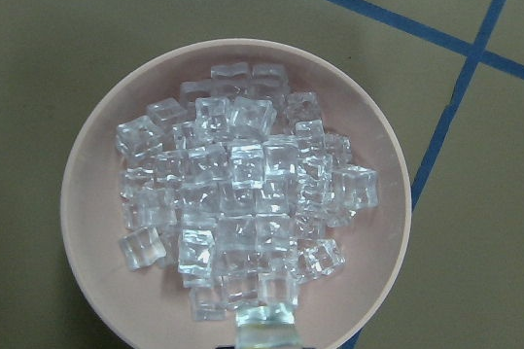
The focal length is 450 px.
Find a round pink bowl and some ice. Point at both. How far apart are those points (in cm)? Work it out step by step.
Round pink bowl: at (143, 305), depth ≈ 30.6 cm
Ice: at (143, 249), depth ≈ 31.1 cm
Difference across the image ≈ 3.7 cm
Depth difference = 31.1 - 30.6 = 0.5 cm
Distance = √(difference across the image² + depth difference²) = √(3.7² + 0.5²) = 3.7 cm
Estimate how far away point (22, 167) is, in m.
0.350
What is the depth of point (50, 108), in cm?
34.5
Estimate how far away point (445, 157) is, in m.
0.358
